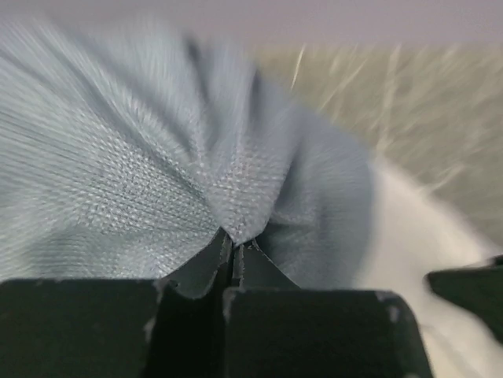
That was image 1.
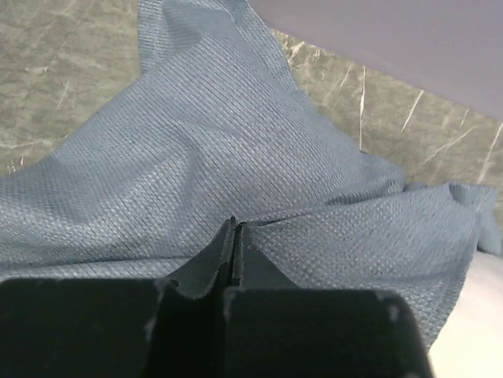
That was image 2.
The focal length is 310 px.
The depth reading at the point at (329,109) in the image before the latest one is 47 centimeters.
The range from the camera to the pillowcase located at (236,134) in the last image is 19 centimeters.
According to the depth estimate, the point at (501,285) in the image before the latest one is 21 centimeters from the camera.
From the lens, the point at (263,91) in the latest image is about 20 centimeters away.
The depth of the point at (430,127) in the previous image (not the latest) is 49 centimeters.
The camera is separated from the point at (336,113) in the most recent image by 36 centimeters.
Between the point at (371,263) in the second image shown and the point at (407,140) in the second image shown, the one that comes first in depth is the point at (371,263) in the second image shown.
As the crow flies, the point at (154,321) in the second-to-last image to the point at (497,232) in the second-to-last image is 59 centimeters.
